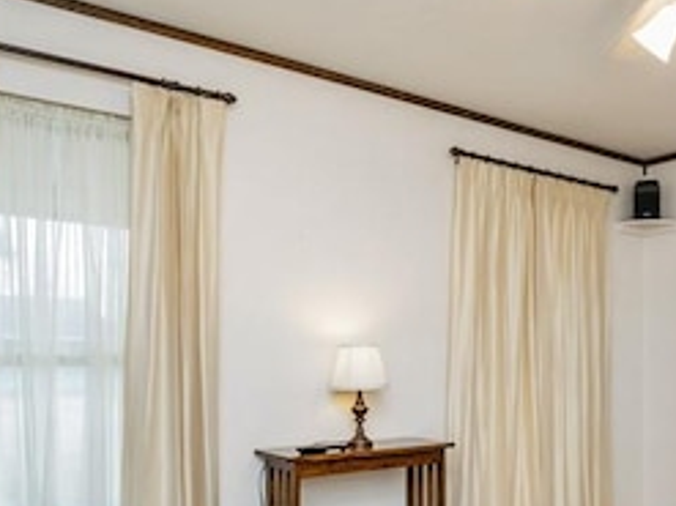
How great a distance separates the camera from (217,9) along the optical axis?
132 inches

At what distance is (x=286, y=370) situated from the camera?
12.1ft

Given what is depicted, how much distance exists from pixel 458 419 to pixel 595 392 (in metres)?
1.04

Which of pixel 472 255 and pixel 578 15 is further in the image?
pixel 472 255

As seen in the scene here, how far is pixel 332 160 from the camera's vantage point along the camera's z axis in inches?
155

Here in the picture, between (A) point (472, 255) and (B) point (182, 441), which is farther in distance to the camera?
(A) point (472, 255)

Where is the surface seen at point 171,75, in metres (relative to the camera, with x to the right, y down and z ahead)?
(-0.66, -0.73, 3.60)

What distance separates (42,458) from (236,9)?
74.0 inches

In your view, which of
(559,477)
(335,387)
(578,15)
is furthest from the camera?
(559,477)

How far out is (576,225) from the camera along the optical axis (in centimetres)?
467

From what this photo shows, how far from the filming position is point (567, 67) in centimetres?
361

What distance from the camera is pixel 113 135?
3428mm

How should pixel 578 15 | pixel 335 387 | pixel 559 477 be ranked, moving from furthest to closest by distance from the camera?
pixel 559 477
pixel 335 387
pixel 578 15

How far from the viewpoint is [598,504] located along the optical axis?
177 inches

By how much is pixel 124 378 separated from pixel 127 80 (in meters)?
1.20

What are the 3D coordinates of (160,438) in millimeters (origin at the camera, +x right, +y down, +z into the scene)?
(-688, 758, 3283)

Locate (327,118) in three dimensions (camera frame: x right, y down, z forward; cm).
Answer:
(-2, -63, 394)

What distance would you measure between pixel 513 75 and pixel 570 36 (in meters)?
0.52

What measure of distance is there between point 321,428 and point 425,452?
52cm

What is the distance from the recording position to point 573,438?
14.6 ft

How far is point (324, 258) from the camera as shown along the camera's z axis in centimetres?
386

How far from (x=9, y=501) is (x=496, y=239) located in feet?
8.63
